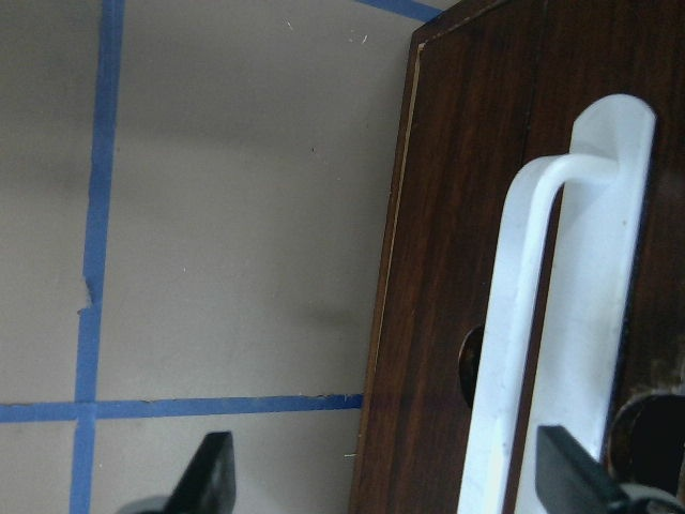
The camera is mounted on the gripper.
### to get to the handle at 603,171, which way does the gripper go and how far on each axis
(A) left 7 centimetres, down 8 centimetres, forward 0 centimetres (B) right 7 centimetres, down 8 centimetres, forward 0 centimetres (C) right 7 centimetres, up 8 centimetres, forward 0 centimetres (D) left 7 centimetres, up 8 centimetres, forward 0 centimetres
(C)

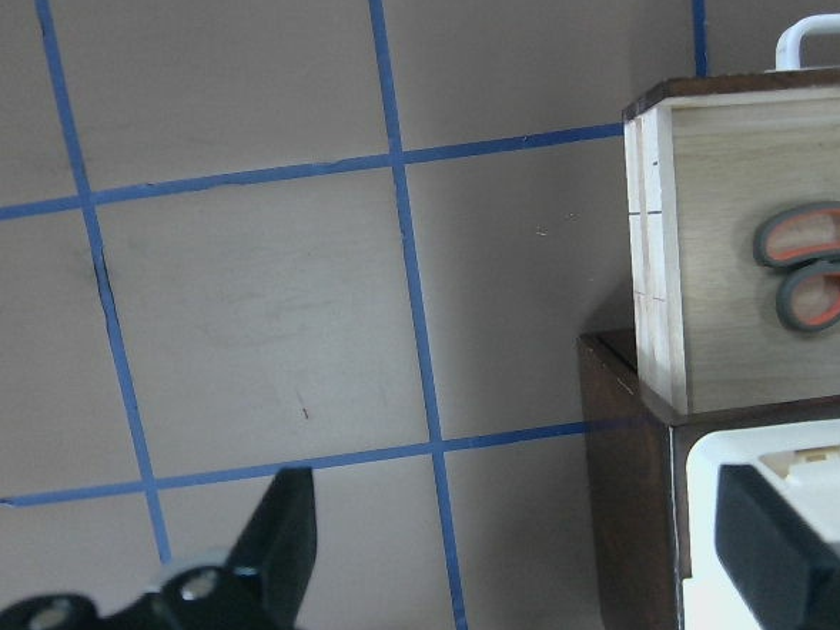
### to get to the handle at 790,49, which way does the gripper go and how far on each axis
(A) right 16 centimetres, down 13 centimetres, forward 25 centimetres (B) right 16 centimetres, up 13 centimetres, forward 25 centimetres (C) left 16 centimetres, down 13 centimetres, forward 25 centimetres (D) left 16 centimetres, up 13 centimetres, forward 25 centimetres
(B)

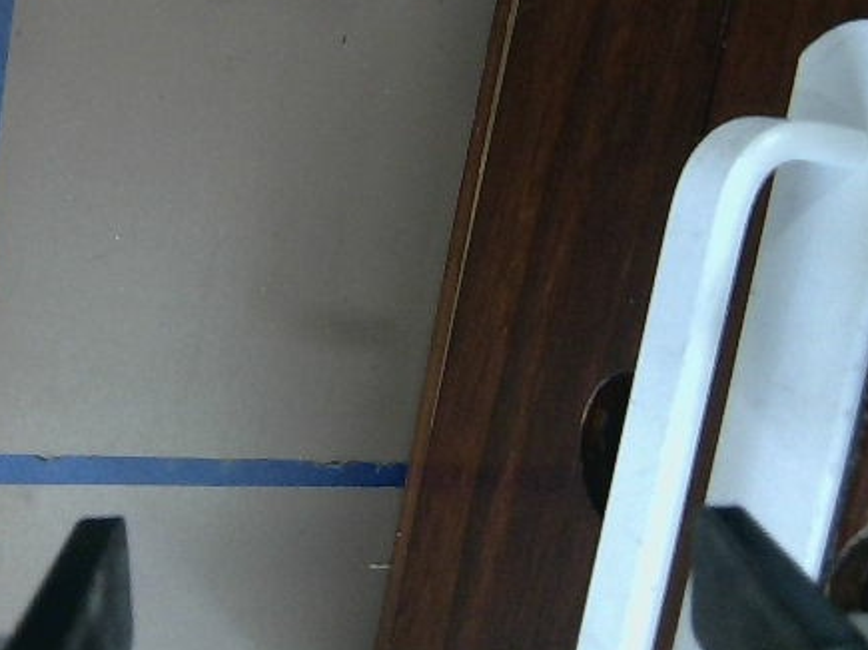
### to get to the handle at 847,140, which way does the gripper go and how far on each axis
(A) right 8 centimetres, up 7 centimetres, forward 2 centimetres (B) right 8 centimetres, down 7 centimetres, forward 2 centimetres (C) left 8 centimetres, down 7 centimetres, forward 2 centimetres (D) left 8 centimetres, up 7 centimetres, forward 2 centimetres
(A)

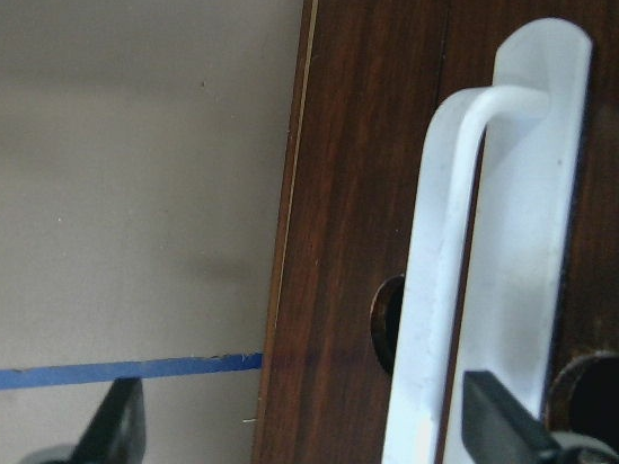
### to get to the handle at 530,112, which way does the gripper go and how far on each axis
(A) left 6 centimetres, up 8 centimetres, back 1 centimetre (B) right 6 centimetres, down 8 centimetres, back 1 centimetre (C) left 6 centimetres, down 8 centimetres, back 1 centimetre (D) right 6 centimetres, up 8 centimetres, back 1 centimetre
(D)

